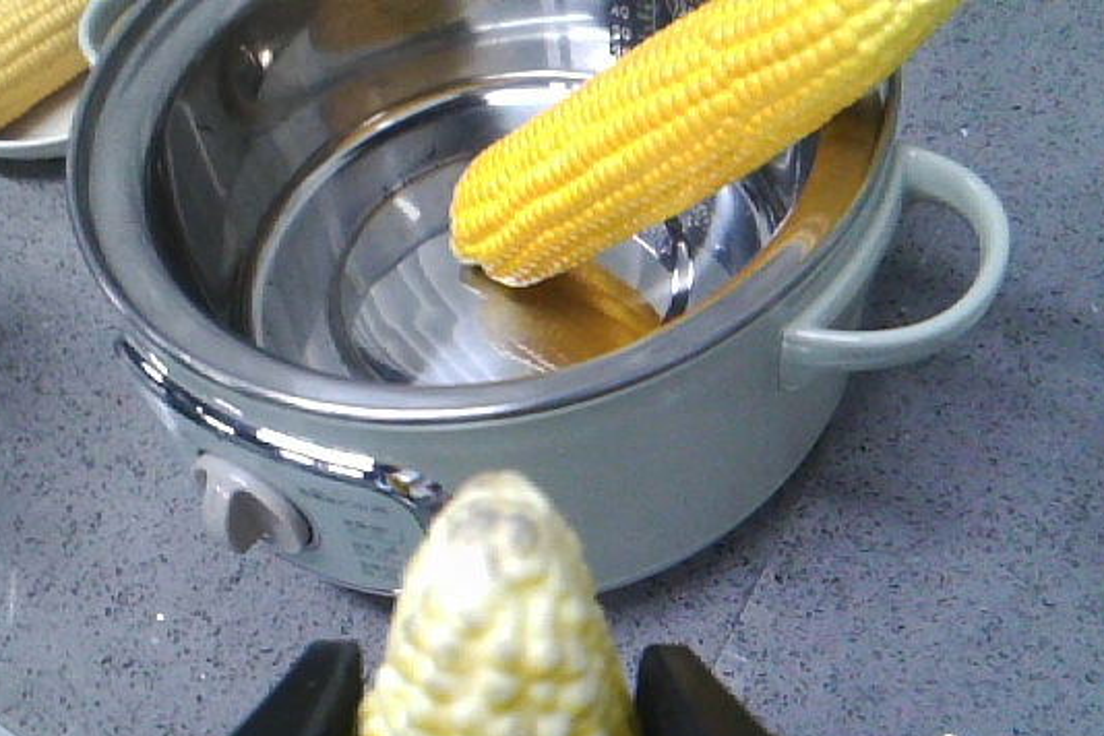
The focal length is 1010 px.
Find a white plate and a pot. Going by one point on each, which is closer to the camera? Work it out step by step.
White plate: pixel (38, 135), depth ≈ 50.6 cm
Pot: pixel (267, 154), depth ≈ 37.8 cm
Comparison: 37.8 < 50.6
Closer: pot
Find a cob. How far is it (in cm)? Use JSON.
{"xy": [741, 77], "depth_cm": 26.2}
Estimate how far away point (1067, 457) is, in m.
0.352
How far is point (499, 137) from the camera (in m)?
0.408
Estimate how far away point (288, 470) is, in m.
0.262
